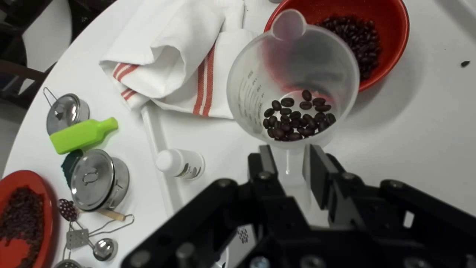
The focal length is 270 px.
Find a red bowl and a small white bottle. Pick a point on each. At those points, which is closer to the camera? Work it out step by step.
Red bowl: at (385, 11), depth ≈ 32.3 cm
Small white bottle: at (180, 163), depth ≈ 36.4 cm
Comparison: 32.3 < 36.4
Closer: red bowl
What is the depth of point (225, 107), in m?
0.408
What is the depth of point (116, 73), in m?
0.443
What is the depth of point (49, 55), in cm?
120.3
